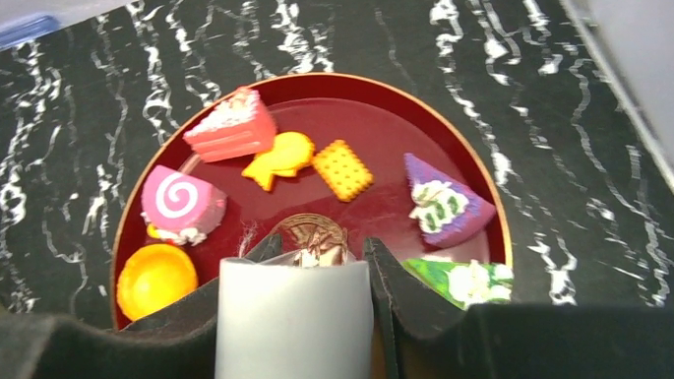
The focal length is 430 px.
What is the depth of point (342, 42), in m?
0.40
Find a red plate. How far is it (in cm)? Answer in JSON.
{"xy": [335, 106], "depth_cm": 37.3}
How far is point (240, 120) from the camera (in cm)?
33.1
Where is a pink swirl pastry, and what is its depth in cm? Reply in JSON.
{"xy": [184, 203], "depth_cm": 32.8}
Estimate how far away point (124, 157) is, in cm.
39.2
